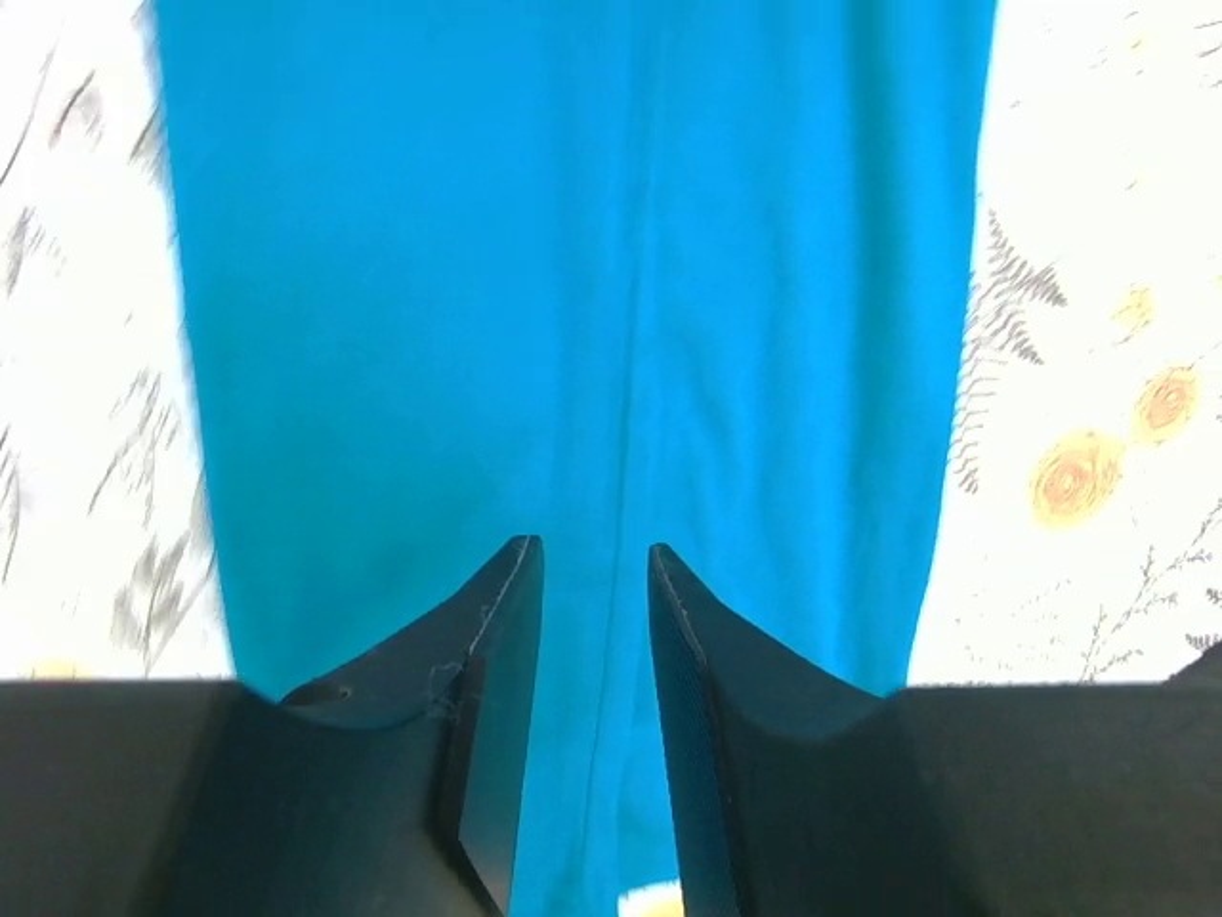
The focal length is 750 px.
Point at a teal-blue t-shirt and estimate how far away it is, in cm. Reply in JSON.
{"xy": [592, 276], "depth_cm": 18.9}
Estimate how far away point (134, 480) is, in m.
0.18
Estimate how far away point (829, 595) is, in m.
0.24
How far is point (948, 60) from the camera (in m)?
0.19
